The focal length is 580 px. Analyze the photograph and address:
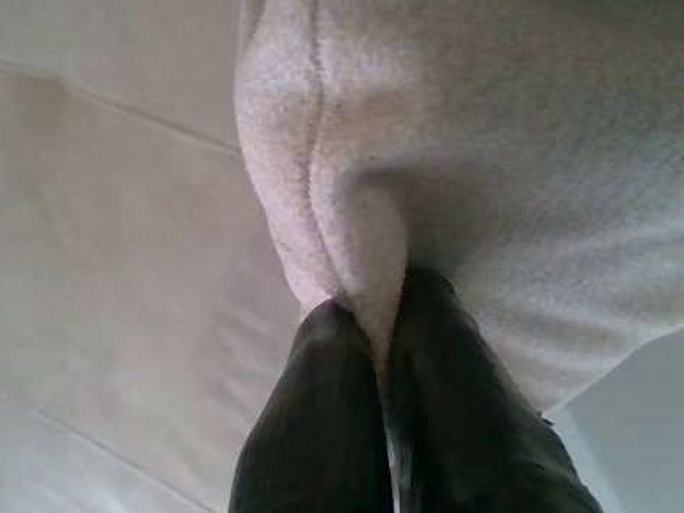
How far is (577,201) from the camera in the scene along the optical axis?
0.080 meters

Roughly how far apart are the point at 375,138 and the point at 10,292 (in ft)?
1.610

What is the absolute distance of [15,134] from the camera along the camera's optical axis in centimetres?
42.5

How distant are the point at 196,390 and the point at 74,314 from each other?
4.80 inches

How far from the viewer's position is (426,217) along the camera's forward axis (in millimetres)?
80

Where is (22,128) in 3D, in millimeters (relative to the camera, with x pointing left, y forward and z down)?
(238, 419, -95)

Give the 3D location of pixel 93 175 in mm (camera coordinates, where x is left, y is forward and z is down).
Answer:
(173, 396, -56)

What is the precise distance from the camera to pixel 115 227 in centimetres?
39.7

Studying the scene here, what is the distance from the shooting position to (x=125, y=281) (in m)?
0.404

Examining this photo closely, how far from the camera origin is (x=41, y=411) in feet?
1.602

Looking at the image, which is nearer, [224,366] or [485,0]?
[485,0]

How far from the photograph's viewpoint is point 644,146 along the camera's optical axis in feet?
0.239

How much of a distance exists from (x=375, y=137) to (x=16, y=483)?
0.602 m

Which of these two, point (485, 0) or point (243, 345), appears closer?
point (485, 0)

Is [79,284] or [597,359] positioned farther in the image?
[79,284]

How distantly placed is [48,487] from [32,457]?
1.21 inches

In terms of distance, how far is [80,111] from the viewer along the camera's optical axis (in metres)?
0.389

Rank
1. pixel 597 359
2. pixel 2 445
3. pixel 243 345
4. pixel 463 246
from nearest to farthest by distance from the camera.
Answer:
pixel 463 246, pixel 597 359, pixel 243 345, pixel 2 445

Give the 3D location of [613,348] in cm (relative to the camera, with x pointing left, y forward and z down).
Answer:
(-5.4, 11.9, 1.8)

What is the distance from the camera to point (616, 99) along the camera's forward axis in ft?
0.229

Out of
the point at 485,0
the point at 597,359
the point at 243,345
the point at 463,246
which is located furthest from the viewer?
the point at 243,345

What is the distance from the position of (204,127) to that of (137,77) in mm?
60

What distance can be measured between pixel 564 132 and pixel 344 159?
2.7 cm
